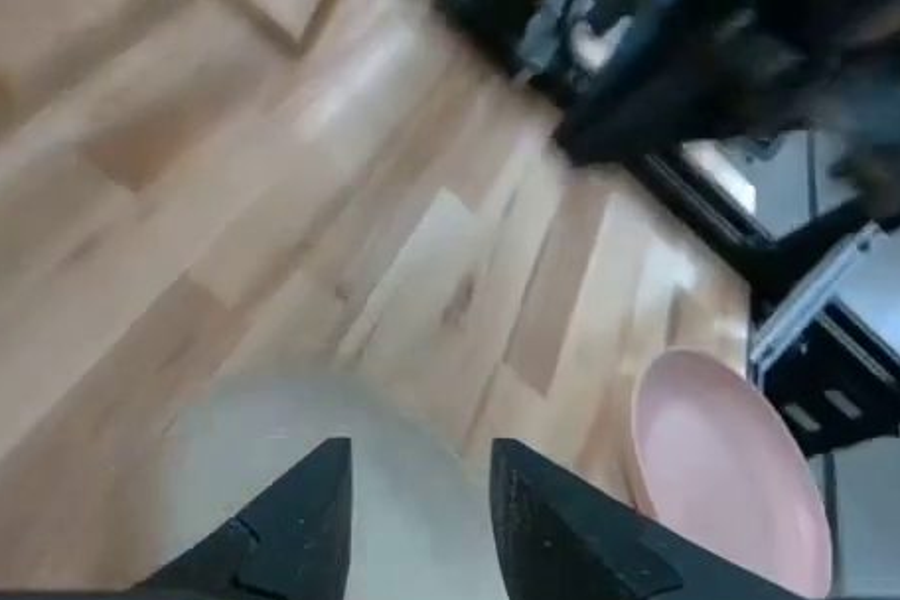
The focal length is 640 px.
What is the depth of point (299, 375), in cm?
33.2
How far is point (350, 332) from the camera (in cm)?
36.1
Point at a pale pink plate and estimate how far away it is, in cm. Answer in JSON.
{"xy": [725, 488], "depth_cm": 46.1}
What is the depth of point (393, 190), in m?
0.431
